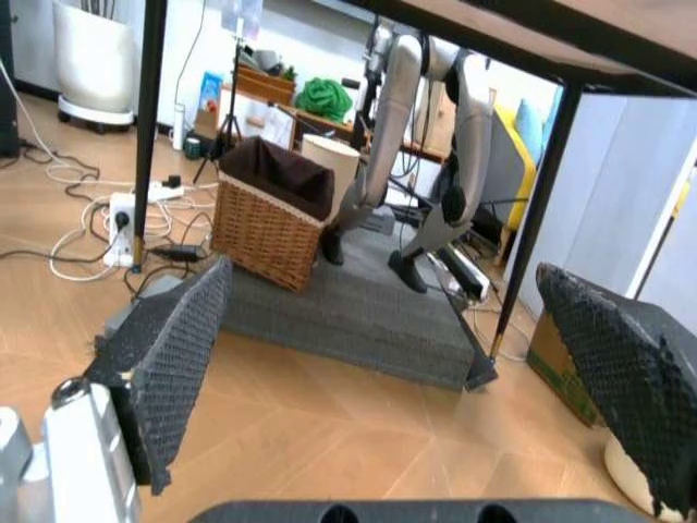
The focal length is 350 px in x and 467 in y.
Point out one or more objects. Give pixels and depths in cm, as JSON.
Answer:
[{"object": "wicker basket", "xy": [269, 213], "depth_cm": 98.1}, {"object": "dark mat", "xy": [349, 316], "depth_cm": 102.5}]

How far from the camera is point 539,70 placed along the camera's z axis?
1002 mm

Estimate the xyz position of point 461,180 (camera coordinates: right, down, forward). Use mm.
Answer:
(364, -195, 1122)

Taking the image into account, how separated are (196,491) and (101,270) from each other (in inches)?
27.90

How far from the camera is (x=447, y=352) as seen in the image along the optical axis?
1059 mm

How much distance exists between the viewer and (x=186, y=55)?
2411 millimetres

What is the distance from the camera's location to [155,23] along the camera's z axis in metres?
0.88

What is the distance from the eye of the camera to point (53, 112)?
86.95 inches

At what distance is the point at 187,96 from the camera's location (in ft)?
8.15

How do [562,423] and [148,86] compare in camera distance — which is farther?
[562,423]

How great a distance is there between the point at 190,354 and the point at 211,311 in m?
0.02

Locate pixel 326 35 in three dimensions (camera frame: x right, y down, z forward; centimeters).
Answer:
(-14.5, -118.3, 245.1)

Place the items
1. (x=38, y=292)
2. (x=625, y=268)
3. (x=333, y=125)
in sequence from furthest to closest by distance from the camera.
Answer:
(x=333, y=125) > (x=625, y=268) > (x=38, y=292)

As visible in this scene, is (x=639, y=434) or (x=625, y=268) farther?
(x=625, y=268)

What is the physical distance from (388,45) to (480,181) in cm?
43.9

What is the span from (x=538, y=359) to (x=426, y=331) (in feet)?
1.80

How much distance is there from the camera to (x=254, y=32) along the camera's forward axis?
193.5 centimetres

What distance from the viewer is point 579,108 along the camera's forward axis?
1676mm
